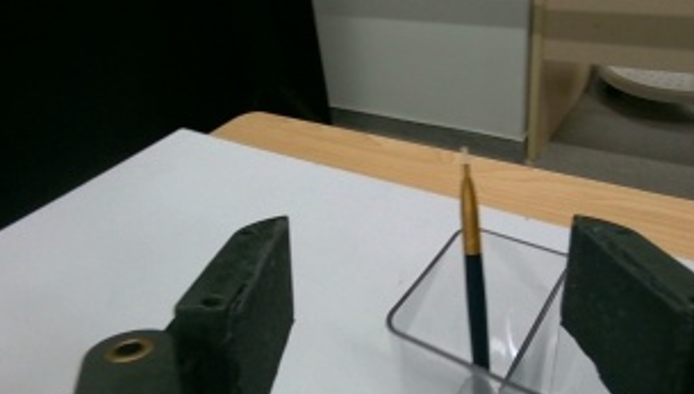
[request] Looking at this photo, what's the depth of the pencil seen at (472, 290)?
1. 0.6ft
2. 0.3ft
3. 1.1ft
[reply] 1.
[request] Please report the distance between the lens and point (39, 197).
1. 3.8ft
2. 2.5ft
[reply] 1.
[request] Which is more close to camera, point (401, 76) or point (362, 240)?
1. point (401, 76)
2. point (362, 240)
[reply] 2.
[request] Pick the nearer of point (690, 151) and point (358, 58).
1. point (690, 151)
2. point (358, 58)
[reply] 1.
[request] how far apart point (494, 3) and the pencil seen at (472, 290)
1. 4.2ft
2. 2.3ft
[reply] 1.
